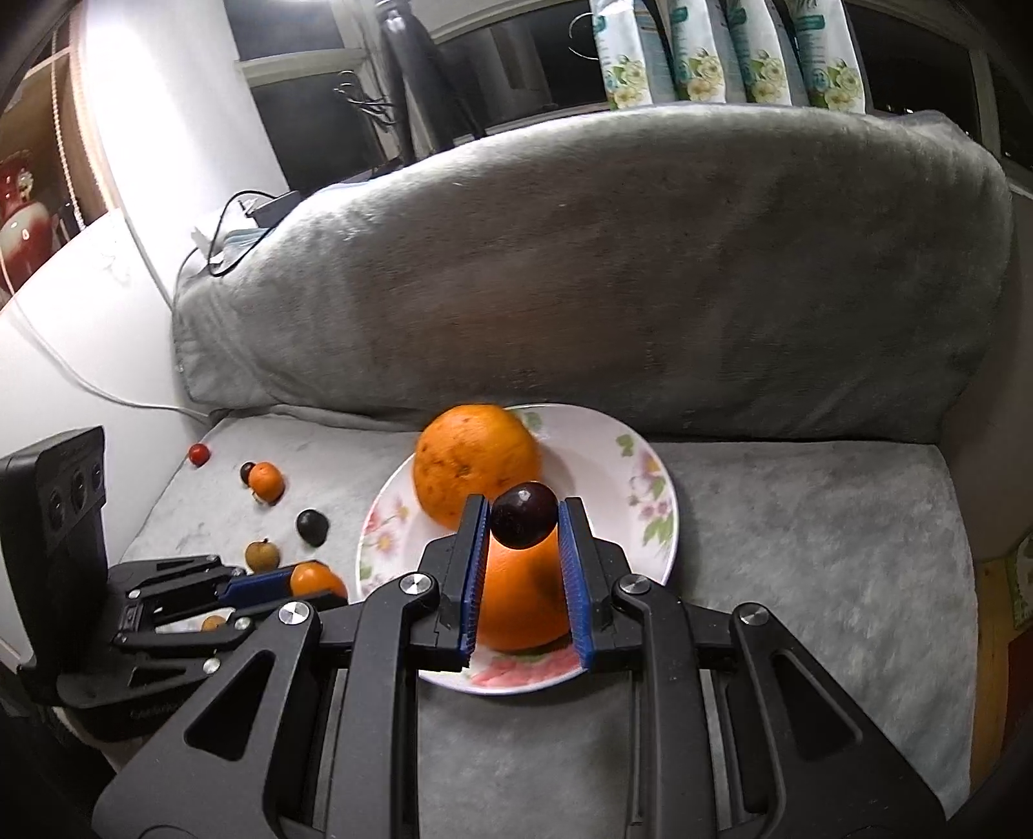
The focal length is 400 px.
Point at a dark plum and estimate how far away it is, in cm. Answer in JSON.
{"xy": [523, 514], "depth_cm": 11.8}
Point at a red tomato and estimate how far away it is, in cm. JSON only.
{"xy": [198, 453], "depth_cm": 40.8}
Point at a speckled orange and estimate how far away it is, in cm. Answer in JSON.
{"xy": [467, 467], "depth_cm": 19.8}
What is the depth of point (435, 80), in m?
0.239
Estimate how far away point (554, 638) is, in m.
0.147
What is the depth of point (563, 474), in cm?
23.9
